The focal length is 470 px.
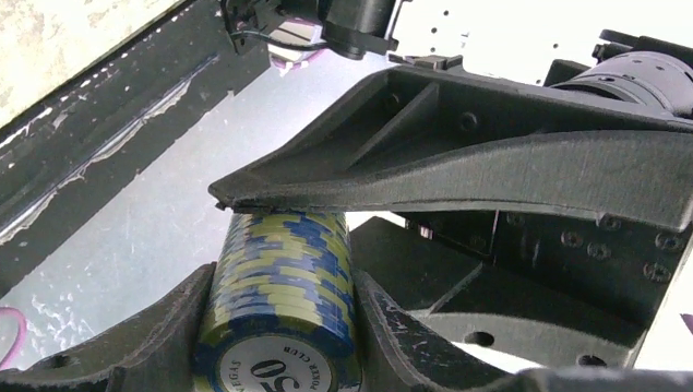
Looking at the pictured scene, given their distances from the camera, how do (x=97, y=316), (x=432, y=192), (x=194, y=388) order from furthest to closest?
(x=97, y=316) > (x=432, y=192) > (x=194, y=388)

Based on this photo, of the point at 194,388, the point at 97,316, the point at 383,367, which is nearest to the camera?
the point at 383,367

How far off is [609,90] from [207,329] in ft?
0.53

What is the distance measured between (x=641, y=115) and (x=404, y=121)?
0.196 ft

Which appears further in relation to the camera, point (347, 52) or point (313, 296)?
point (347, 52)

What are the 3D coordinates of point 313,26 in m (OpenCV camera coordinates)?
(-0.043, -0.212, 0.602)

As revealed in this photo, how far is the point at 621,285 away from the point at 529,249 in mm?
28

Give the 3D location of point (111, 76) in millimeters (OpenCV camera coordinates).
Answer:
(-205, -104, 399)

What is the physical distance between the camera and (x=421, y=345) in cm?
8.5

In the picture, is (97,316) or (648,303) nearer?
(648,303)

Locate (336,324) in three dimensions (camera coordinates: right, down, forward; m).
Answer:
(-0.002, 0.028, 0.101)

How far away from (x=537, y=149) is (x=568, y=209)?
19mm

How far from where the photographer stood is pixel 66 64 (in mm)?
360

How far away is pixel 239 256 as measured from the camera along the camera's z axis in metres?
0.12

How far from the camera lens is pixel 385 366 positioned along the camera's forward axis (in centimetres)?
8.0

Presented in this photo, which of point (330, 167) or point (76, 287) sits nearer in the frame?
point (330, 167)

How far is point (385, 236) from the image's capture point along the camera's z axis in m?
0.18

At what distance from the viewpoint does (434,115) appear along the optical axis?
0.15 m

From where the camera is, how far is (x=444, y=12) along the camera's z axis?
468 millimetres

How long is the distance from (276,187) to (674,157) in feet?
0.31

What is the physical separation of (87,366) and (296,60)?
577 millimetres

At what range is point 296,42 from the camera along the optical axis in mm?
594

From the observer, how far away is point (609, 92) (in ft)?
0.58
